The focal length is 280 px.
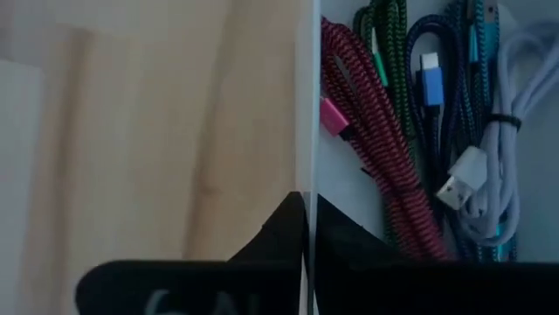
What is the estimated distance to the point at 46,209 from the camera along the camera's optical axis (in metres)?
0.161

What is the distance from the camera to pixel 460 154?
0.164m

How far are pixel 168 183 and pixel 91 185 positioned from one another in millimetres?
44

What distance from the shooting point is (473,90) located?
0.162 meters

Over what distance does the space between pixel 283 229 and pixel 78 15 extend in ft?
0.547

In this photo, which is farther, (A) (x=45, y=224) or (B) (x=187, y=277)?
(A) (x=45, y=224)

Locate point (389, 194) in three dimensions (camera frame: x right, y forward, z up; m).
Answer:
(0.061, 0.158, -0.019)

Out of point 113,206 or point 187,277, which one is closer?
point 187,277

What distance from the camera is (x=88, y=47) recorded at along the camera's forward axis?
0.505 ft

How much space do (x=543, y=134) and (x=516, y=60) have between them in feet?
0.162

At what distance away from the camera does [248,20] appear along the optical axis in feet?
0.517

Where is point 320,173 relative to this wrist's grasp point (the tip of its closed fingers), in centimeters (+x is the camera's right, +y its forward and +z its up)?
(1.3, 5.7, 1.1)

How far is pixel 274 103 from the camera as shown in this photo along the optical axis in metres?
0.163

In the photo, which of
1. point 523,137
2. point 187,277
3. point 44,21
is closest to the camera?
point 187,277

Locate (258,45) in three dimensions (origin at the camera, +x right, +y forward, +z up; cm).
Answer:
(-1.3, 15.9, 6.5)

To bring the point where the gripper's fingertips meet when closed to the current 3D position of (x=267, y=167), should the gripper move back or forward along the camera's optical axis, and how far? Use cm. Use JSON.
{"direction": "forward", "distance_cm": 5.7}

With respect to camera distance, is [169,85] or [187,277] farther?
[169,85]

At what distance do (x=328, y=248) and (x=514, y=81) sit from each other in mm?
173

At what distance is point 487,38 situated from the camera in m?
0.161

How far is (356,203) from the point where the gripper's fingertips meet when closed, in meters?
0.070

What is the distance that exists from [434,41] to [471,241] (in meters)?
0.120

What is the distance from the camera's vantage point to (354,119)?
0.156m

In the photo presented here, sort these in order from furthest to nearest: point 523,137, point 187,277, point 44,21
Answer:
point 523,137, point 44,21, point 187,277

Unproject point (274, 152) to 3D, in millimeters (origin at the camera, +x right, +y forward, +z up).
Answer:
(-4, 166, 4)

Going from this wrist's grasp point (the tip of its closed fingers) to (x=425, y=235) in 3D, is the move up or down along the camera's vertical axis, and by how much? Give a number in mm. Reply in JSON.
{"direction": "down", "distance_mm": 22}

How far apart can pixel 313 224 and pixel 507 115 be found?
5.70 inches

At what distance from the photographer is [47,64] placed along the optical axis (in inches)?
6.05
